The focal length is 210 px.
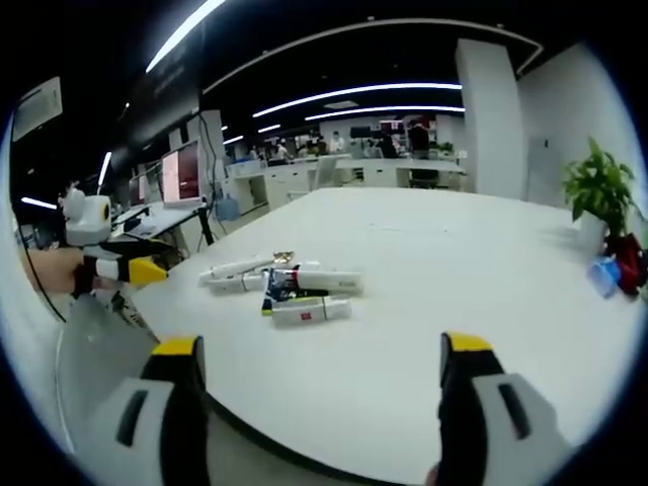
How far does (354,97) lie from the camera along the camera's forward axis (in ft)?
16.072

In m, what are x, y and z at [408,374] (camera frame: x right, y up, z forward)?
(0.103, -0.158, 0.202)

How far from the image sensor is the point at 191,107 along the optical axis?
1.397 feet

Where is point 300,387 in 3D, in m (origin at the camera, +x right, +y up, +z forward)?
(-0.026, -0.173, 0.208)

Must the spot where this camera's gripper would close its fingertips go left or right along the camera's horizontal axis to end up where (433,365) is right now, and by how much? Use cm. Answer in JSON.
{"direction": "right", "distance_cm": 12.6}

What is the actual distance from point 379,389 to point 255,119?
6.238m

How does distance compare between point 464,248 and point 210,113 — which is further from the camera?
point 210,113

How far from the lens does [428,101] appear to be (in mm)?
4252

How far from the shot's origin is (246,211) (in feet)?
12.453

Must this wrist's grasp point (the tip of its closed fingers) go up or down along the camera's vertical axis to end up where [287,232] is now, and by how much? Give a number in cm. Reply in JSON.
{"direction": "up", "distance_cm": 8.6}

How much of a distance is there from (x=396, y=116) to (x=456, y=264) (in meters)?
6.129

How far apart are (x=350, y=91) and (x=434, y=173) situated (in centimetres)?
284.0

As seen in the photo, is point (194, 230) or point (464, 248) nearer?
point (464, 248)

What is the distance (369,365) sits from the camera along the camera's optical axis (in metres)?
0.226

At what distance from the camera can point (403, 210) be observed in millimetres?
736

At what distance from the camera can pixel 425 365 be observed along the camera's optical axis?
20.6cm

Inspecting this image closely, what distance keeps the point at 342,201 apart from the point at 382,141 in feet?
11.827

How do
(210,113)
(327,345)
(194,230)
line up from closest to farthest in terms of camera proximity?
(327,345) → (194,230) → (210,113)

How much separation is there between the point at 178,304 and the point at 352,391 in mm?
391

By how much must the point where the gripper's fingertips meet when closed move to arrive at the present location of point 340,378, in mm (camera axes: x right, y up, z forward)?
(11, -107, 87)

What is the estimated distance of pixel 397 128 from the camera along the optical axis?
4185 millimetres

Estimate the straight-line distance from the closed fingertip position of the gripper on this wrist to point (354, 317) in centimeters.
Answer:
19.4

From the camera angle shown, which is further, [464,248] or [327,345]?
[464,248]

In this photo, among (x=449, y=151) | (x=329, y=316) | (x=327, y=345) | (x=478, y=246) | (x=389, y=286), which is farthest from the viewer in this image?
(x=449, y=151)

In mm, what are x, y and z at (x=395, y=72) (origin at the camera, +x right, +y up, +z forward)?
(1515, 3506, 3150)

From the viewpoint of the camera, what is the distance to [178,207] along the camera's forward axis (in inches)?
27.70

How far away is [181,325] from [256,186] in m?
3.906
